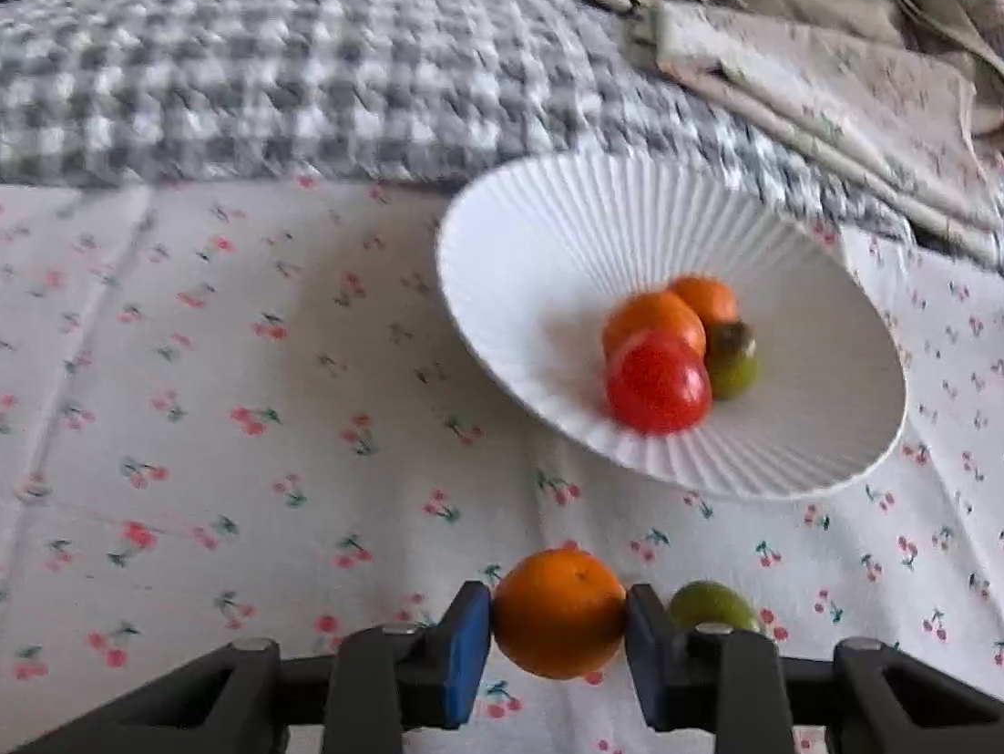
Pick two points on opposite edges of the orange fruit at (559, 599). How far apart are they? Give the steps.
Physical size: about 2.9 cm
Opposite edges: (556, 680), (561, 548)
Size in the image = sqrt((561 - 556)^2 + (680 - 548)^2) = 132 px
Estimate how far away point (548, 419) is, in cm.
21.1
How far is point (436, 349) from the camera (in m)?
0.272
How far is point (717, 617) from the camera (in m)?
0.204
